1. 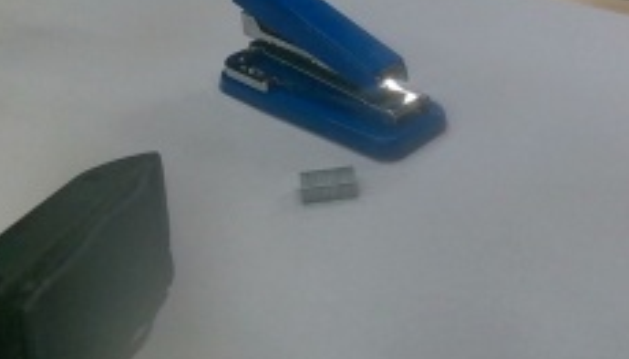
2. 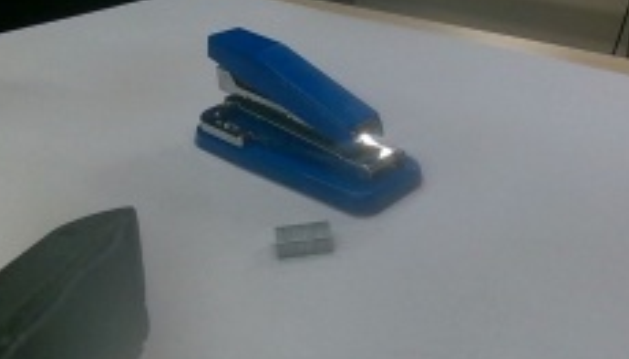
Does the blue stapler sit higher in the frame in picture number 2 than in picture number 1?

no

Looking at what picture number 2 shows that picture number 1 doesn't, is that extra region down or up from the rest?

up

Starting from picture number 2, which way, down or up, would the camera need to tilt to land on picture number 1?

down

